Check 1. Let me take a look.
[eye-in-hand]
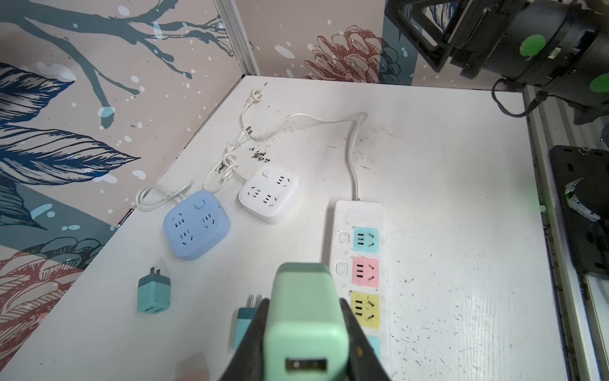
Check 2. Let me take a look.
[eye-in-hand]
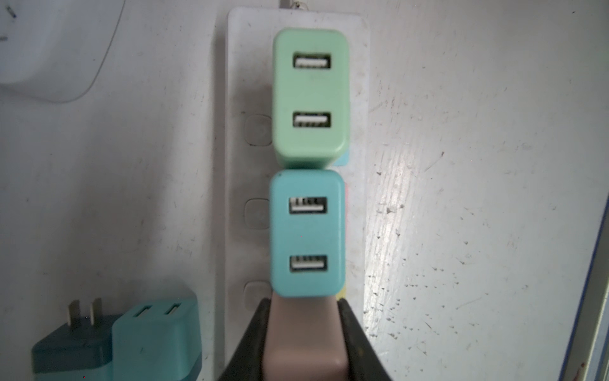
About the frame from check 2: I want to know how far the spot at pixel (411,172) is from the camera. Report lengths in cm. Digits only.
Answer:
15.0
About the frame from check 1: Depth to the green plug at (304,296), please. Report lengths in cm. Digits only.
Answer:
7.4
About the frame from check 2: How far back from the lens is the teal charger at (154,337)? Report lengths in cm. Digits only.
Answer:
11.9
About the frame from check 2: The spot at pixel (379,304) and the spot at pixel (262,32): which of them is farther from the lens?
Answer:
spot at pixel (379,304)
